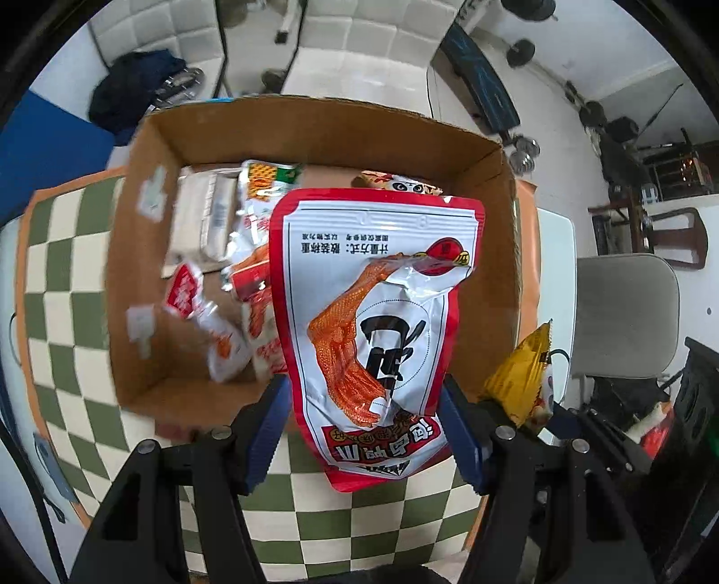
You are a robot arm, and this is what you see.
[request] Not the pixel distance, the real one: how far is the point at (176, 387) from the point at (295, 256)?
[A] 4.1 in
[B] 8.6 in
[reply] [B]
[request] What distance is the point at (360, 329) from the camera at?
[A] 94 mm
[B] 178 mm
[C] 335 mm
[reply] [A]
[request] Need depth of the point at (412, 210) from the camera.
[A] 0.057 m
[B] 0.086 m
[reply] [B]
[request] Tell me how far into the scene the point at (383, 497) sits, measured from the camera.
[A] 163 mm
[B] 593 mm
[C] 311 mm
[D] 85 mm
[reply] [C]
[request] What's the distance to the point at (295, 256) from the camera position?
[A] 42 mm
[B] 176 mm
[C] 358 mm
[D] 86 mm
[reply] [D]
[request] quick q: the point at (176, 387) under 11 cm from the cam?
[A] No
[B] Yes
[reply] [A]
